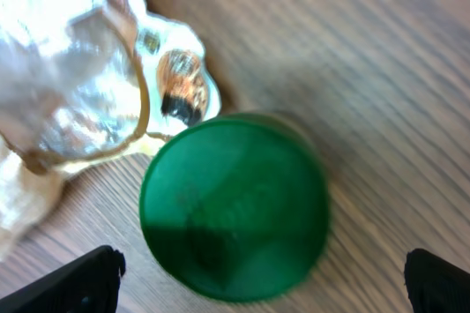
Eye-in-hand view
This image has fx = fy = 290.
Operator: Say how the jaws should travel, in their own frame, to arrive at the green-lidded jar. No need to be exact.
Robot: Left: 11 mm, up: 14 mm, forward: 6 mm
